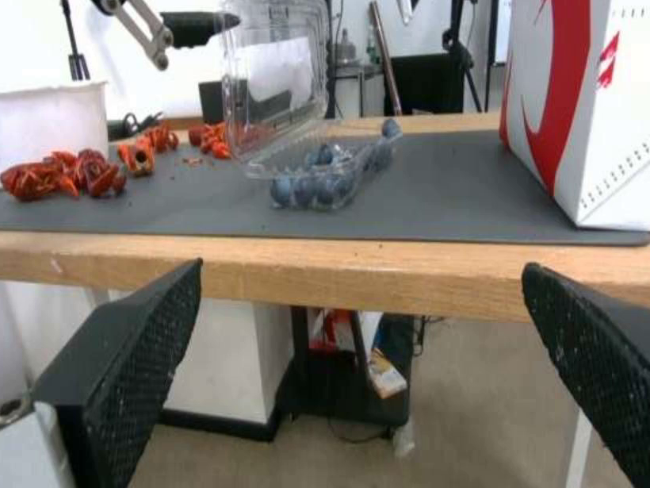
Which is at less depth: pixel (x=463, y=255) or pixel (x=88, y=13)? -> Going with pixel (x=463, y=255).
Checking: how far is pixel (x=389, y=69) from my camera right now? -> Somewhere near 2620 mm.
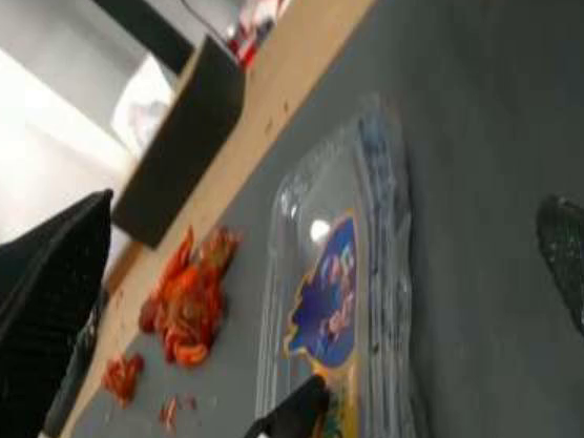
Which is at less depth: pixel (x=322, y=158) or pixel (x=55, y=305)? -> Going with pixel (x=55, y=305).
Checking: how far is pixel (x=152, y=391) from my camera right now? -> Somewhere near 517 mm.
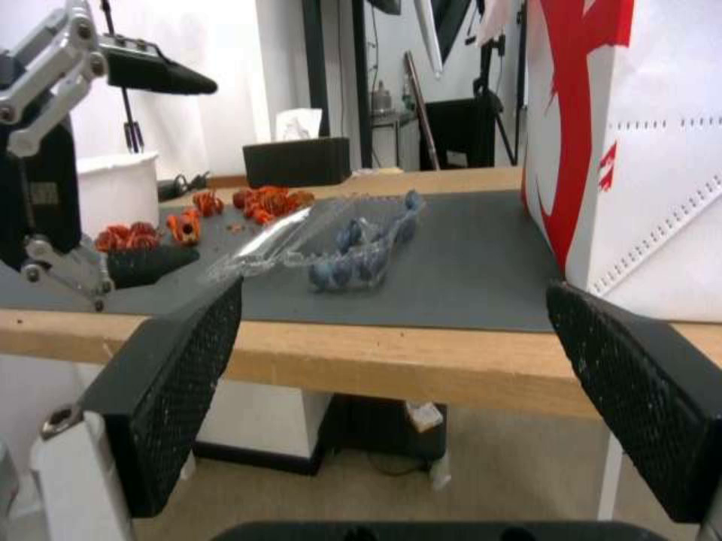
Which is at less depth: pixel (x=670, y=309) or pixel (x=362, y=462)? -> Going with pixel (x=670, y=309).
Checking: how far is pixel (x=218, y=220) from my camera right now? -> Somewhere near 613 mm.
